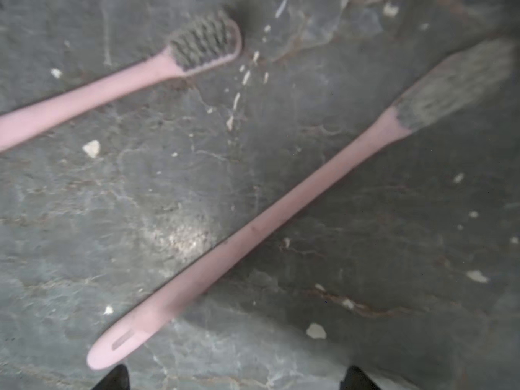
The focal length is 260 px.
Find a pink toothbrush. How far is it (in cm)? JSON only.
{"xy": [474, 70], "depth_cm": 6.8}
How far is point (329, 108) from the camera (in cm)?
7.9
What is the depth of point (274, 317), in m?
0.105
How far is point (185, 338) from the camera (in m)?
0.120
